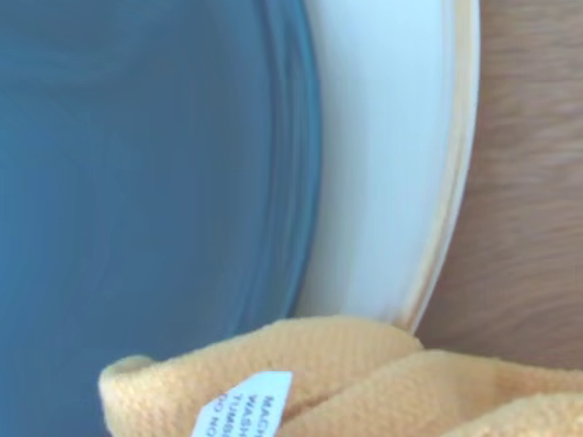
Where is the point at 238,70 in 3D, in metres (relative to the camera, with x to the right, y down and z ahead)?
(-0.012, -0.033, 0.190)

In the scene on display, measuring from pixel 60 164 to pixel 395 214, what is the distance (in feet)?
0.267

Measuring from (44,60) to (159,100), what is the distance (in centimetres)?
2.8

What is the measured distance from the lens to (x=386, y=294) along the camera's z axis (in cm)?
17.1

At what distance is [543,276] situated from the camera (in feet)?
0.589

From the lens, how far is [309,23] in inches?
7.13

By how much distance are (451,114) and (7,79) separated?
0.104 meters

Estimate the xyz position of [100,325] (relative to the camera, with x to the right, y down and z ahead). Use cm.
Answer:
(-4.5, 2.5, 20.3)

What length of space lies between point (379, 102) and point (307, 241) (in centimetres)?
3.4

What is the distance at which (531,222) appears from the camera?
17.9cm

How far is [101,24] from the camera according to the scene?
0.197m

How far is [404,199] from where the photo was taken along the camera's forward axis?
0.171 meters

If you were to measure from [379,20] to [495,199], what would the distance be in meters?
0.046

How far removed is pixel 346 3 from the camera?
0.176 m

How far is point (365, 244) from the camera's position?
0.574ft

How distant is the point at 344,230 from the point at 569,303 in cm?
5.2

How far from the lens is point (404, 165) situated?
0.172 meters

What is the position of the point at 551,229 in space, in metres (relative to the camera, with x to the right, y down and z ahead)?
(0.056, 0.002, 0.178)
